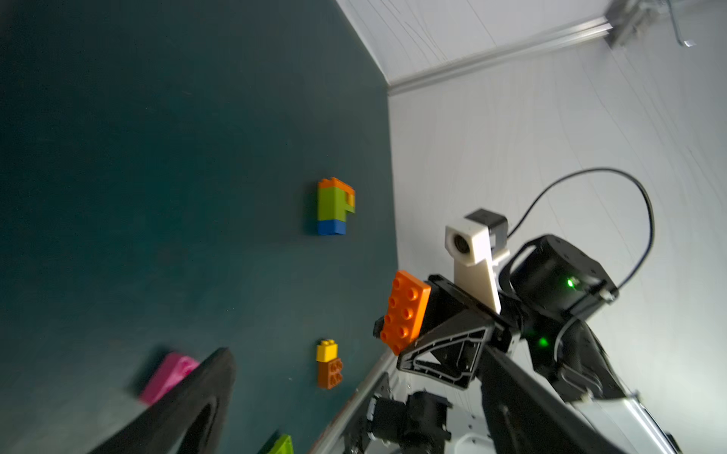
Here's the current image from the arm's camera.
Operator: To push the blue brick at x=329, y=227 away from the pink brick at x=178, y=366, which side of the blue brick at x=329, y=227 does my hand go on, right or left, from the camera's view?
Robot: left
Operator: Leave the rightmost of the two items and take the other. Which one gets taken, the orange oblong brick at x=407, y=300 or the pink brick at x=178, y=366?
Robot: the pink brick
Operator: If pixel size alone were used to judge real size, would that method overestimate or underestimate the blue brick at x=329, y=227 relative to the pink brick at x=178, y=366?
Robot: underestimate
